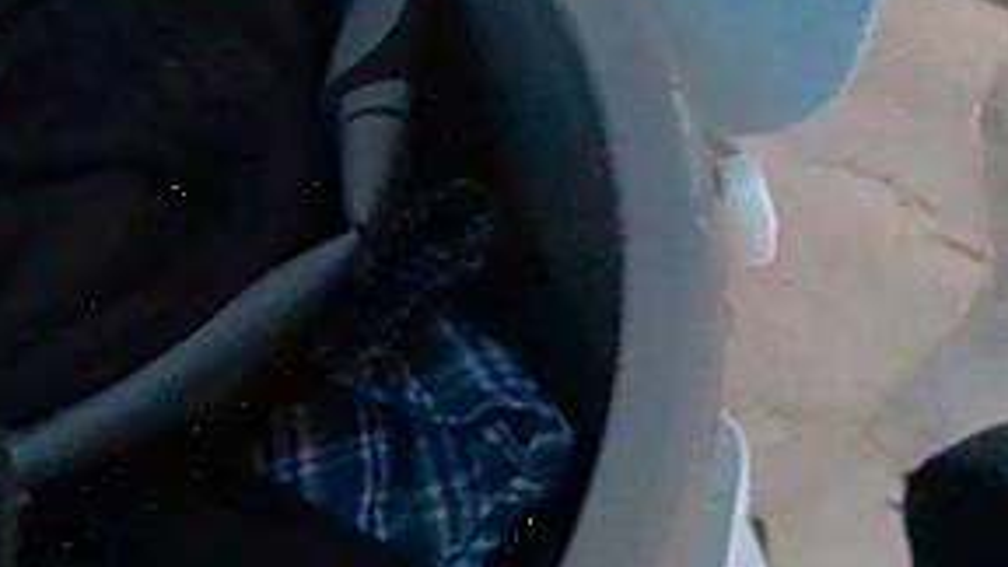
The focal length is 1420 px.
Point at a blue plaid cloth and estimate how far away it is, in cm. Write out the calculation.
Pixel: (435, 446)
Edges: (351, 524), (505, 351)
Size in pixels = √((505 - 351)² + (524 - 351)²) = 232 px
True size ≈ 4.7 cm
Depth = focal length × true size / size in pixels = 1420 × 4.7 / 232 = 28.8 cm
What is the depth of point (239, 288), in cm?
24.2
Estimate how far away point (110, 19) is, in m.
0.276
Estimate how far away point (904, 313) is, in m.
0.843
